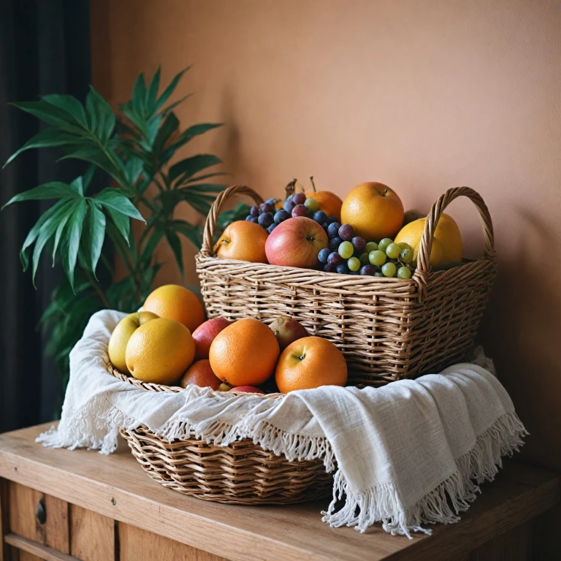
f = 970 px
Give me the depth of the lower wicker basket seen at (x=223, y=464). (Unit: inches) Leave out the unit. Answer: 42.9
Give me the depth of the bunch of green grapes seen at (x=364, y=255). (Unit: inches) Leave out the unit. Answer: 46.1
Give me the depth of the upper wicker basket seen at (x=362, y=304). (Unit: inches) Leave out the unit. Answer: 44.6
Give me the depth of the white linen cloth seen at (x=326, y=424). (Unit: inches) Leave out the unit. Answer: 40.4
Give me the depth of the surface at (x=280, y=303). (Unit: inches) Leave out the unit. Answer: 47.3
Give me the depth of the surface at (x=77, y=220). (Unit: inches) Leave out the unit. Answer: 53.2
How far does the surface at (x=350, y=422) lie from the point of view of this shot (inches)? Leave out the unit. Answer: 40.6
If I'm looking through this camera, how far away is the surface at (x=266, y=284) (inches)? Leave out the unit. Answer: 47.3
